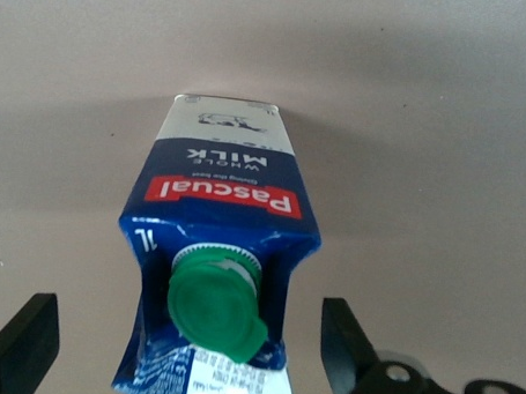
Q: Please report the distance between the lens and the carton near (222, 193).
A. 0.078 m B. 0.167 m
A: B
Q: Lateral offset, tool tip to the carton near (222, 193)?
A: right: 0.012 m
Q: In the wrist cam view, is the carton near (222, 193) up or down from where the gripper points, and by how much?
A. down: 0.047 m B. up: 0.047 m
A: B
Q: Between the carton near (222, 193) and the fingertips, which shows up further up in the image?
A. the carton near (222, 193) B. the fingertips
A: A
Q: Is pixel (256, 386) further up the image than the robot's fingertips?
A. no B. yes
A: A
